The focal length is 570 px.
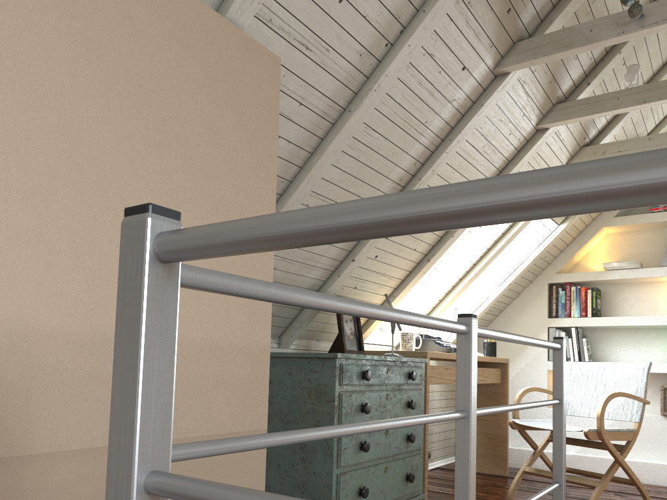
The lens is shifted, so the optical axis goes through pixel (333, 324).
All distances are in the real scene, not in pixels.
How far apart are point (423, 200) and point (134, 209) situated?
0.76 ft

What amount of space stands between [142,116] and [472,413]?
903 mm

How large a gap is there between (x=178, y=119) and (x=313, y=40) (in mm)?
611

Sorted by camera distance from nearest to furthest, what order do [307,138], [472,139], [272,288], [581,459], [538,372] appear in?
1. [272,288]
2. [307,138]
3. [472,139]
4. [581,459]
5. [538,372]

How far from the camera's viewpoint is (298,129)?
187cm

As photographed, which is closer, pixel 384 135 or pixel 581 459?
pixel 384 135

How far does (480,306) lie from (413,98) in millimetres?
2261

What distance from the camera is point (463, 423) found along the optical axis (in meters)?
1.13

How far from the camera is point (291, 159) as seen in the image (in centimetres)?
195

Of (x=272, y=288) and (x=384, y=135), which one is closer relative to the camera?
(x=272, y=288)

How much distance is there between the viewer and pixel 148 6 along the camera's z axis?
1.20 m

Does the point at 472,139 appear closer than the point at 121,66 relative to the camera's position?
No

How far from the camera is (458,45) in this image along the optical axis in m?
2.01

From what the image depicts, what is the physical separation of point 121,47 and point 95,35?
57 millimetres

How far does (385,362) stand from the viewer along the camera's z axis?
2505mm

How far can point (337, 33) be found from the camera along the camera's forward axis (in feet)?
5.52

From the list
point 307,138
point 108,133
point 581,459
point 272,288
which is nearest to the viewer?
point 272,288

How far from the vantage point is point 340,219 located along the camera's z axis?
320 mm

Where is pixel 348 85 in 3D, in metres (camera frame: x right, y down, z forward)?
(0.05, -0.77, 1.85)

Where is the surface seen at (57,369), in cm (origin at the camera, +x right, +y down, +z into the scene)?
(-49, 8, 102)

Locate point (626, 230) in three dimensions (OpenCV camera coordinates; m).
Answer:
(2.14, -0.69, 4.18)

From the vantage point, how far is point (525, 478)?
383cm

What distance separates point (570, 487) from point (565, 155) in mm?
2018
